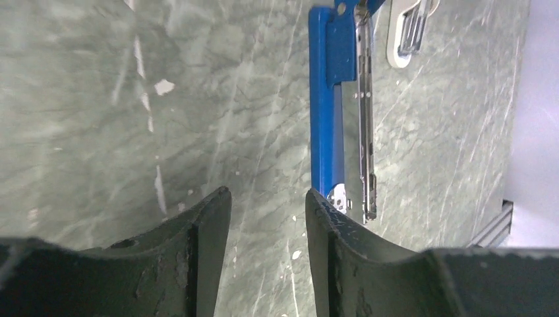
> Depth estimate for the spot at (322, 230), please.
9.4 cm.
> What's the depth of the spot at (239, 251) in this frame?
17.4 cm.
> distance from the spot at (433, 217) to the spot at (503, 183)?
28.1 cm.
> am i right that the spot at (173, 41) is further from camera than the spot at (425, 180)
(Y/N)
N.
